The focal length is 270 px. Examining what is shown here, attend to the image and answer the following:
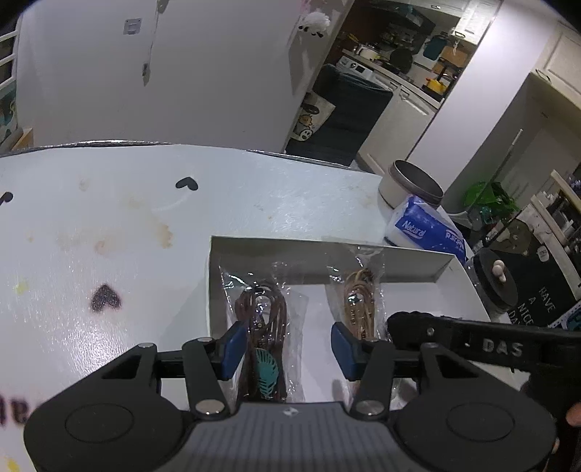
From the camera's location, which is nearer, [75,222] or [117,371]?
[117,371]

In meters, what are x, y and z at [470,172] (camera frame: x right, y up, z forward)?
(1.108, 0.571, 1.319)

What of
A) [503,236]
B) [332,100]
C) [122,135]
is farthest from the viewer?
[503,236]

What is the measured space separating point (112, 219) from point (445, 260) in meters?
0.408

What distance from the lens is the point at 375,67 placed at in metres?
1.875

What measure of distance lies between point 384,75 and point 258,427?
2.537 meters

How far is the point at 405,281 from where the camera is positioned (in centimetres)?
32.6

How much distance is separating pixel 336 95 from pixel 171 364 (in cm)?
115.8

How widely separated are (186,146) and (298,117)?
0.822 m

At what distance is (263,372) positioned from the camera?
0.181 metres

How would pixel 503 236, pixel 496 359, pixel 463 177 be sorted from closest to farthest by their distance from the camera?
pixel 496 359 < pixel 503 236 < pixel 463 177

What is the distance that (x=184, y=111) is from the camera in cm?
80.3

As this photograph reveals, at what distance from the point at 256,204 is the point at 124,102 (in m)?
0.818

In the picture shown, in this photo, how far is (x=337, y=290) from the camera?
0.268m

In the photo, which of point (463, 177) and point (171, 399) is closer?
point (171, 399)

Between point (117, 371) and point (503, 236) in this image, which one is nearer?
point (117, 371)

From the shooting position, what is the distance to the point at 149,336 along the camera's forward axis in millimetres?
187

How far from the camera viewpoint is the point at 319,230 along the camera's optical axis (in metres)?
0.333

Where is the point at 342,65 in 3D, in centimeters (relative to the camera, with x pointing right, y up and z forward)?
(55.0, 210.5, 224.5)

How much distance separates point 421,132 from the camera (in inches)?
61.91

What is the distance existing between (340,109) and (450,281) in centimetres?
96.9

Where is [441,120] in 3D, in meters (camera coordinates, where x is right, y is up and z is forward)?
(0.993, 0.953, 1.394)

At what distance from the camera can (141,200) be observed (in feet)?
0.862
